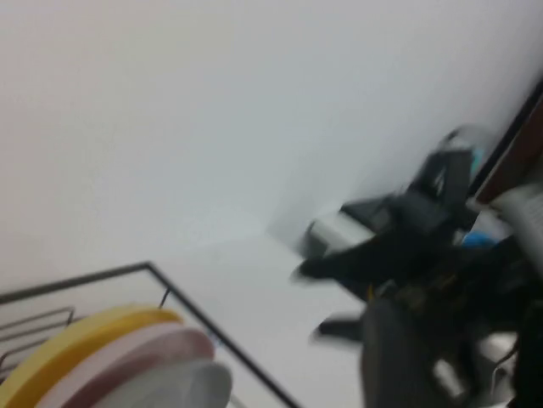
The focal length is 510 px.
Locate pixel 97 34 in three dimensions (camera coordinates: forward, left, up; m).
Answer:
(0.503, 0.166, 0.172)

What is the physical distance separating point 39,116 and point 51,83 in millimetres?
35

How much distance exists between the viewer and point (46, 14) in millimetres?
458

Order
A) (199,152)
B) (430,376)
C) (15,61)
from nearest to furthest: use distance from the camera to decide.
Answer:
(430,376), (15,61), (199,152)

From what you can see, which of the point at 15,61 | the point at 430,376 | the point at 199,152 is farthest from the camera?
the point at 199,152

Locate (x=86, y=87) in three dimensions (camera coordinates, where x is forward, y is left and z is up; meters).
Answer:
(0.523, 0.184, 0.125)

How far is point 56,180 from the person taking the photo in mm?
554

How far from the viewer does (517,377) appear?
0.367 ft

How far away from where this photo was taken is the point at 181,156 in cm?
67.9

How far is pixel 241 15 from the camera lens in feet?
2.053

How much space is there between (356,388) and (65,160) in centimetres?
50.0

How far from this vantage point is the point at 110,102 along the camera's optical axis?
0.553 metres

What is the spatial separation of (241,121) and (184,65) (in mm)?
147

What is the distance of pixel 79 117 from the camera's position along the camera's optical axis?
0.535 m

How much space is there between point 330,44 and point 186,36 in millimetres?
288

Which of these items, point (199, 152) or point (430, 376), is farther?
point (199, 152)

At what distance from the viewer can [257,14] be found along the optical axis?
0.643m

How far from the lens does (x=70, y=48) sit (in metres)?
0.491

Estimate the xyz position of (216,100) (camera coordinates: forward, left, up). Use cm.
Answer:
(67.3, 6.8, 14.5)

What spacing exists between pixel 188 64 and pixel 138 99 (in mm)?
74

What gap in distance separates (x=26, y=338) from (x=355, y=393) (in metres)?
0.437

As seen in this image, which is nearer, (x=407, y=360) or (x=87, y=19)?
(x=407, y=360)

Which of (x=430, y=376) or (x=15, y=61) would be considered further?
(x=15, y=61)
